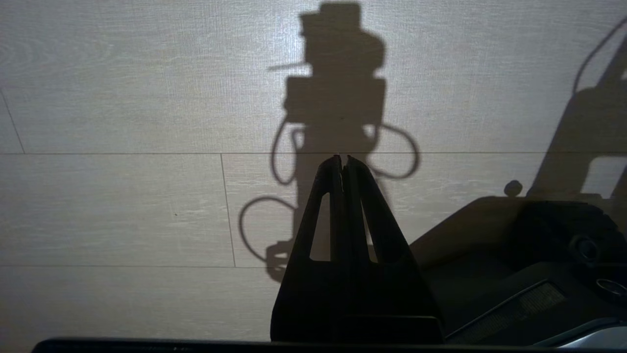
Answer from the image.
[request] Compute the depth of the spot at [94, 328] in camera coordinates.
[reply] I'd estimate 0.58 m.
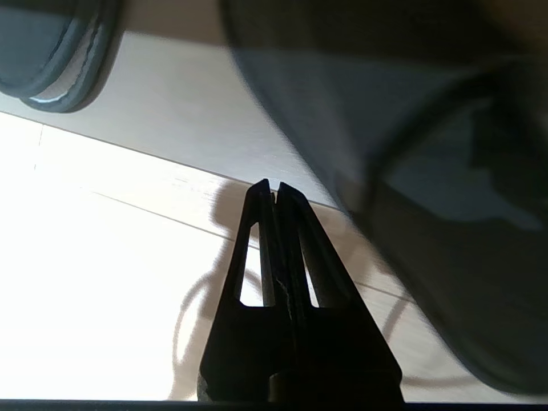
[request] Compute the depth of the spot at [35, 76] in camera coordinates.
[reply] I'd estimate 0.21 m.
